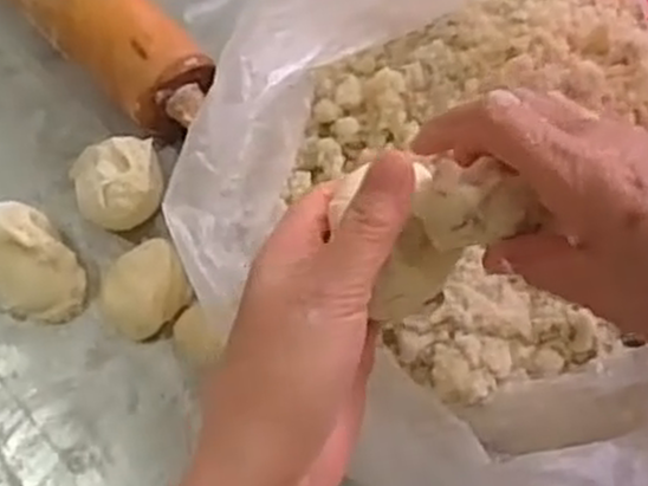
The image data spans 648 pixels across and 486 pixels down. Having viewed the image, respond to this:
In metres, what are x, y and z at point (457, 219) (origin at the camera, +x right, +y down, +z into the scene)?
(0.053, -0.009, 0.370)

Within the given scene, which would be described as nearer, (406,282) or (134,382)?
(406,282)

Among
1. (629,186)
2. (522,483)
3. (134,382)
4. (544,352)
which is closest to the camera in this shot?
(629,186)

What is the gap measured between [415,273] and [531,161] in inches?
3.38

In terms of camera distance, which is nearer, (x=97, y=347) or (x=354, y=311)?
(x=354, y=311)

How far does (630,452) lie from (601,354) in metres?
0.049

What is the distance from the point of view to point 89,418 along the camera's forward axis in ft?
1.618

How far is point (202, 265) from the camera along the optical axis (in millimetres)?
414

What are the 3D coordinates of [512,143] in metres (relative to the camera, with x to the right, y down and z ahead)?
(0.068, -0.036, 0.338)

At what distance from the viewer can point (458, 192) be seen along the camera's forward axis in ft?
1.209

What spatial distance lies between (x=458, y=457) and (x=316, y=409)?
11.0 cm

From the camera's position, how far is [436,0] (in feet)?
1.617

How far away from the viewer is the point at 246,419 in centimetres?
32.3

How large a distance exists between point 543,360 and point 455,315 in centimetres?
4.7

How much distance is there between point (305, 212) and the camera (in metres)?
0.396

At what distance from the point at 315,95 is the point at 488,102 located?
0.160 meters

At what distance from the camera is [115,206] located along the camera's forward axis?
0.486 metres

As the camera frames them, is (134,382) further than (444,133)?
Yes

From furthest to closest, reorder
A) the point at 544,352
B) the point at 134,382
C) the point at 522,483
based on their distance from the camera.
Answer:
1. the point at 134,382
2. the point at 544,352
3. the point at 522,483

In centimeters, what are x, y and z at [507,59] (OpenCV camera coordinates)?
(9.7, -9.6, 49.3)

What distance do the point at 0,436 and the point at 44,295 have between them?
0.074m

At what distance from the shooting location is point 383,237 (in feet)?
1.139

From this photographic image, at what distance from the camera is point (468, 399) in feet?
1.452
